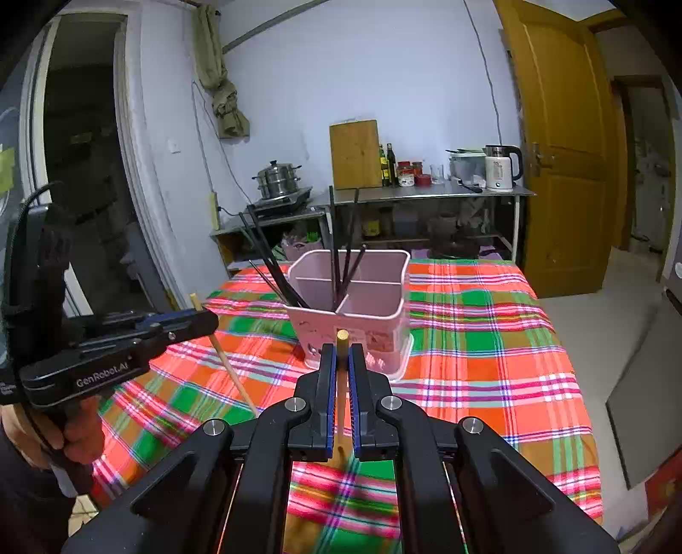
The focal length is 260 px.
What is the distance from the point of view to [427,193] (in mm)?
1173

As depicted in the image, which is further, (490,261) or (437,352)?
(490,261)

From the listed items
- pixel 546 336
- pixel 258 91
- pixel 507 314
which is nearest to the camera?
pixel 546 336

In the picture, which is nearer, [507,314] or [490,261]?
[507,314]

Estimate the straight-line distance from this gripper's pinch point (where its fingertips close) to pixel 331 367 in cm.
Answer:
3.1

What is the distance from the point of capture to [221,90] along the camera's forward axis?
1.29 meters

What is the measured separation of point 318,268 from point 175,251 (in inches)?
48.37

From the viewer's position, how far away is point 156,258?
124.7 centimetres

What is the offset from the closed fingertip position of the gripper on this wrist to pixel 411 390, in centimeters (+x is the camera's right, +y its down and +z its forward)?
(8.7, 9.2, 16.6)

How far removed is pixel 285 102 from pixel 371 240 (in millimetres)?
1117

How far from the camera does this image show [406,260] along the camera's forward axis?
298 millimetres

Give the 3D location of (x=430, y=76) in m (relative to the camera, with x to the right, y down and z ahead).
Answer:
(0.563, -1.290, 1.162)

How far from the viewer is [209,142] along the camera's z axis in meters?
1.34

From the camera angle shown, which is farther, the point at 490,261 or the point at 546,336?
the point at 490,261

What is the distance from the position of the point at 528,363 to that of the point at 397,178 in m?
1.46

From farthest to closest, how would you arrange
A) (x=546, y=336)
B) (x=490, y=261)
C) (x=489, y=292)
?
(x=490, y=261), (x=489, y=292), (x=546, y=336)

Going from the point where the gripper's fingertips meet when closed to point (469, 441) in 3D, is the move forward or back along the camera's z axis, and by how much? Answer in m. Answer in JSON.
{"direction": "back", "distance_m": 0.074}

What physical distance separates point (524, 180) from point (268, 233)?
5.138 feet

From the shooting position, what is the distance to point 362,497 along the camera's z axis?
0.19m

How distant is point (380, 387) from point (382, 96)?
173.3 centimetres

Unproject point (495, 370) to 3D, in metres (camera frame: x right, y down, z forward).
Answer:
(0.203, 0.110, 0.283)

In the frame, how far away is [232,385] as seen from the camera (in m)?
0.35

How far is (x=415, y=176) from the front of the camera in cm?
142.2

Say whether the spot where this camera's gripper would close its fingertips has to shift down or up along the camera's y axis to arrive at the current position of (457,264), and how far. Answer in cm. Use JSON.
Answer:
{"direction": "up", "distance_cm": 8.5}

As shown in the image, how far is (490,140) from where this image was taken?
128.0cm

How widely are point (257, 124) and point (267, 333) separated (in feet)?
5.50

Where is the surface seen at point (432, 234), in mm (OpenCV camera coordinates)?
(569, -314, 1519)
